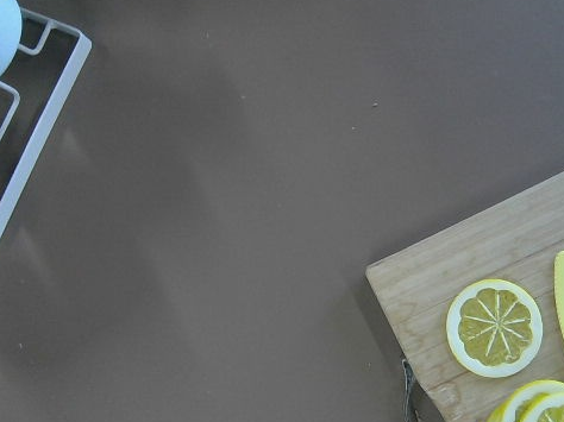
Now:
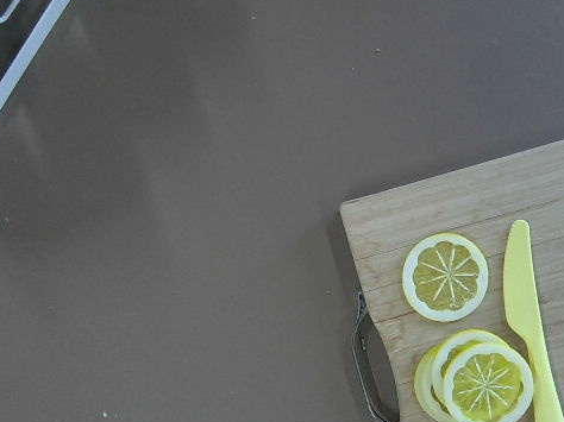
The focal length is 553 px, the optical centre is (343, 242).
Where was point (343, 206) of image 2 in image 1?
[369, 269]
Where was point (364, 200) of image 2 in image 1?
[390, 259]
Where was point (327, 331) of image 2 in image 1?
[376, 408]
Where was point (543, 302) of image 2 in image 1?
out of view
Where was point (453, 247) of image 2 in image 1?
[497, 293]
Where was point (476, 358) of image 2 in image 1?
[547, 413]
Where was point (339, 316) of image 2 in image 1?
[386, 390]
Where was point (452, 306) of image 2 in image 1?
[509, 358]
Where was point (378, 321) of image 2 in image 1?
[430, 388]
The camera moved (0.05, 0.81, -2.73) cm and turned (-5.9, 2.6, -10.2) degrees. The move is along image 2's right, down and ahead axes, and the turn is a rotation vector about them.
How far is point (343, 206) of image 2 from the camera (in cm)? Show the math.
In image 1: (369, 269)
Lens distortion: small
With the camera's turn undone = (369, 269) rotated by (5.9, -2.6, 10.2) degrees = (344, 214)
Shift in y = 214 - 206 = 8 px, too small to triangulate
Depth by eye ~ 37.8 cm
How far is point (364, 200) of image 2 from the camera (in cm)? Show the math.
In image 1: (390, 259)
Lens distortion: small
With the camera's turn undone = (390, 259) rotated by (5.9, -2.6, 10.2) degrees = (366, 208)
Shift in y = 208 - 200 = 8 px, too small to triangulate
Depth by eye ~ 37.8 cm
